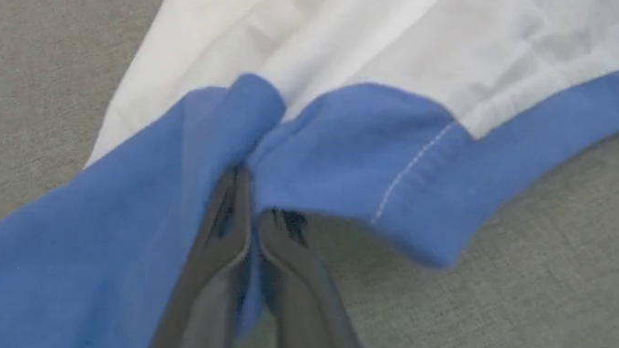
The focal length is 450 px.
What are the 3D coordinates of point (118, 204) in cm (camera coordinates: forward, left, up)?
(15.2, 6.8, -1.1)

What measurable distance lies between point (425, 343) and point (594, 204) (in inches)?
2.98

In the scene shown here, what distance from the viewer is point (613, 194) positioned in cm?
16.8

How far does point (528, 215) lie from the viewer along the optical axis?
164mm

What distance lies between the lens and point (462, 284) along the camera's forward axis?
6.08 inches

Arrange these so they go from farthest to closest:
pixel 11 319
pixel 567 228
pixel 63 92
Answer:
pixel 63 92 → pixel 567 228 → pixel 11 319

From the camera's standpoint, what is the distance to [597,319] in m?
0.151

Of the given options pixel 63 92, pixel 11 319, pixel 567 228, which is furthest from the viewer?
pixel 63 92

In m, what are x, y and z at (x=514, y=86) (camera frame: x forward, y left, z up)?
(0.159, -0.066, 0.029)

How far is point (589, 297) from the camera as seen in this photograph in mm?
154

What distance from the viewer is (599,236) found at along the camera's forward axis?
162mm

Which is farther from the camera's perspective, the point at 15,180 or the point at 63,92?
the point at 63,92

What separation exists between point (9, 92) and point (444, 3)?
20.1cm

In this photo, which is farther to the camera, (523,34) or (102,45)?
(102,45)

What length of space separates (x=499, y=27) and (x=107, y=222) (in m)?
0.150

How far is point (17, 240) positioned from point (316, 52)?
0.123 metres

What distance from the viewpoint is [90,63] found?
0.678 ft

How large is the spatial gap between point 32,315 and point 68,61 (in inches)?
5.11

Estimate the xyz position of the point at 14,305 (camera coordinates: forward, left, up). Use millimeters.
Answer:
(138, 98, -44)

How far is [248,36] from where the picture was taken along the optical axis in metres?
0.175

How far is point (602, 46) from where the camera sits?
0.182 metres

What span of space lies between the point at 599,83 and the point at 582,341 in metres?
0.090

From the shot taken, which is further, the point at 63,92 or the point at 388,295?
the point at 63,92
